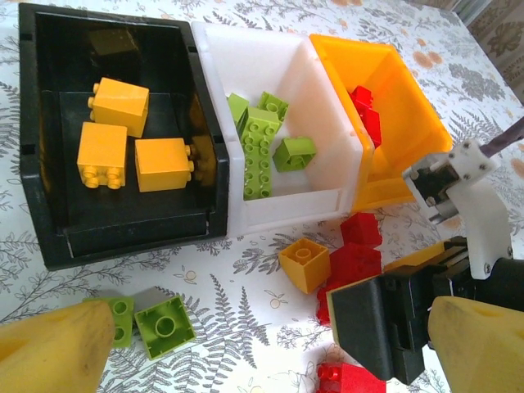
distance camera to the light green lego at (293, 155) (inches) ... 11.9
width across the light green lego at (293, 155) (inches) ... 1.6
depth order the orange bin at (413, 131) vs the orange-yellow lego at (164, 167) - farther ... orange bin
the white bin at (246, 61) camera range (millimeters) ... 316
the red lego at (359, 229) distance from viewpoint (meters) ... 0.297
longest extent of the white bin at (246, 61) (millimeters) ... 183
